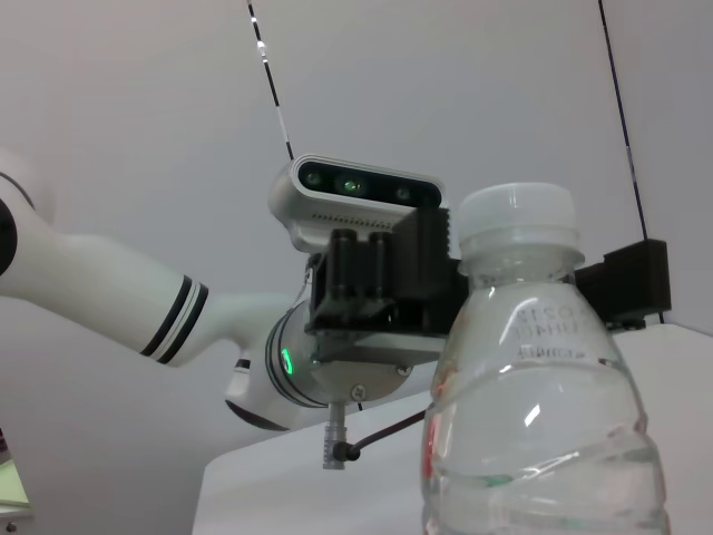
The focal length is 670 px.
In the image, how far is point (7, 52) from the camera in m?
0.73

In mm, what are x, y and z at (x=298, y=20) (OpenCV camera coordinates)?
(-75, -285, 779)

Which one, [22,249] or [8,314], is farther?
[8,314]

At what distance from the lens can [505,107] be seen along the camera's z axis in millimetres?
831

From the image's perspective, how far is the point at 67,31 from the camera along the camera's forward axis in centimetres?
73.8

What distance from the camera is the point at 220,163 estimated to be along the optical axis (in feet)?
2.57

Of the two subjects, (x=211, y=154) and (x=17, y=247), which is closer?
(x=17, y=247)

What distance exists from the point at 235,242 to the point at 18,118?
0.27m

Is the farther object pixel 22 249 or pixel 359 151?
pixel 359 151

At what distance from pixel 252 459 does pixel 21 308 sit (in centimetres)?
30.8

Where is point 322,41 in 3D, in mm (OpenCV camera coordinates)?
(-48, -264, 786)

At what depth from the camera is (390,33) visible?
797 millimetres

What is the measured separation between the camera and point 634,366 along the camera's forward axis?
2.506 feet

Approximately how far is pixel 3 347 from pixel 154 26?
396 millimetres

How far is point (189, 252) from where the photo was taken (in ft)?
2.60

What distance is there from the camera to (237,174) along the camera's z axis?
789mm

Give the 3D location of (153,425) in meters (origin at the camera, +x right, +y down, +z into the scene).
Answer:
(-0.249, 0.185, 0.805)

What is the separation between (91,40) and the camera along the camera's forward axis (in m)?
0.74

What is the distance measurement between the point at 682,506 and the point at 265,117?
570 mm

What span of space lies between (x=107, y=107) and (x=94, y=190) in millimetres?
93

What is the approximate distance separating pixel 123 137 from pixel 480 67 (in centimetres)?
42.6
